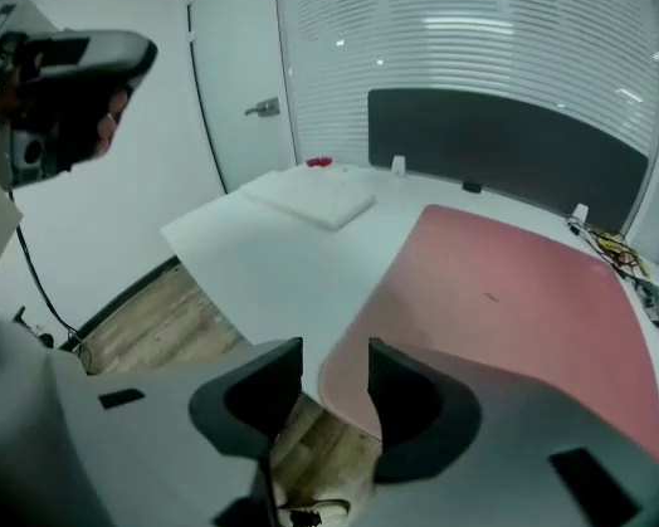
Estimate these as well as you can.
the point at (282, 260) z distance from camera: 10.5 inches.
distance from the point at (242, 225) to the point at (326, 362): 12.1 inches.
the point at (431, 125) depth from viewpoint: 15.0 inches.
